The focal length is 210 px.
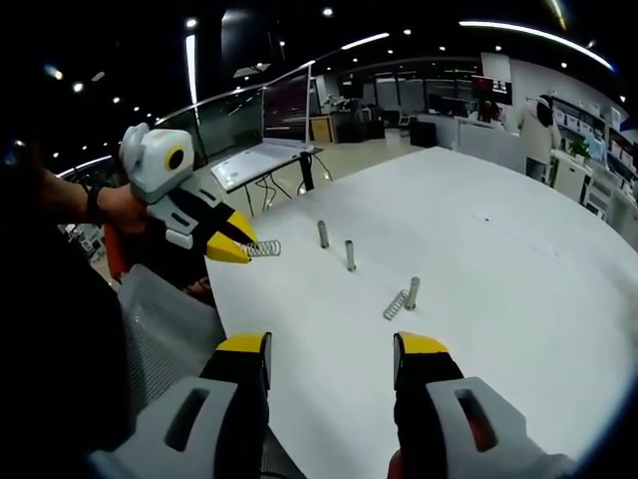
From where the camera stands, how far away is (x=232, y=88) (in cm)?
410.3

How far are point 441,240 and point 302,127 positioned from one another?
444mm

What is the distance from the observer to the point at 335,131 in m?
4.478

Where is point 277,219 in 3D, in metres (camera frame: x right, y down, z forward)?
(-0.134, -0.067, 0.555)

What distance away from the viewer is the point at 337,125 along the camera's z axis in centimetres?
442.5

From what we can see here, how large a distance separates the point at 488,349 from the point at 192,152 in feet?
1.449

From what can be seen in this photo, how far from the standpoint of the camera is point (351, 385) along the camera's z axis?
207 millimetres

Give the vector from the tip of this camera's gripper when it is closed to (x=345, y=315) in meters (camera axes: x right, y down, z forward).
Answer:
(0.022, 0.042, 0.166)

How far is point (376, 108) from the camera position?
4469 mm

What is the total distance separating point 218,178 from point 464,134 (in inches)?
49.06

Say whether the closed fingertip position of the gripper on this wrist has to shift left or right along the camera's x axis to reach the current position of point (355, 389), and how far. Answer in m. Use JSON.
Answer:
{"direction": "right", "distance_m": 0.029}

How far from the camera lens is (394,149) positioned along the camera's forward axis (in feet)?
12.357

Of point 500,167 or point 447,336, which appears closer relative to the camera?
point 447,336

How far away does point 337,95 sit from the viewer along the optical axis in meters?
4.677

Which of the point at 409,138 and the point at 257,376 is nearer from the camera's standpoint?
the point at 257,376

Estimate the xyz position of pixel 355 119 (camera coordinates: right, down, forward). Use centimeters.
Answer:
(68.5, -305.1, 450.1)

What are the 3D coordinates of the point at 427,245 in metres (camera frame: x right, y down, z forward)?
(0.193, 0.004, 0.378)

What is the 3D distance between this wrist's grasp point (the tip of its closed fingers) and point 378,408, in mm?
143

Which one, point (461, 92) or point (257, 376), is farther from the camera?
point (461, 92)

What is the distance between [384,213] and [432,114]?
4.669 m

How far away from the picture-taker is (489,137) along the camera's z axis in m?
0.816

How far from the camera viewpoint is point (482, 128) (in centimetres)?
82.2

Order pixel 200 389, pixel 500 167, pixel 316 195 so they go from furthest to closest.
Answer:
pixel 500 167
pixel 316 195
pixel 200 389

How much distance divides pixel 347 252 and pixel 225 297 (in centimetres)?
23.8

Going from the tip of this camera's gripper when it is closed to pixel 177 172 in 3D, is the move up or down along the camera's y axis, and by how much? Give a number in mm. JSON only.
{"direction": "up", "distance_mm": 139}

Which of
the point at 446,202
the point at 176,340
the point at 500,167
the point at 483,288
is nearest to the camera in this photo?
the point at 176,340

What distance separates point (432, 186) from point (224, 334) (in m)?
0.664
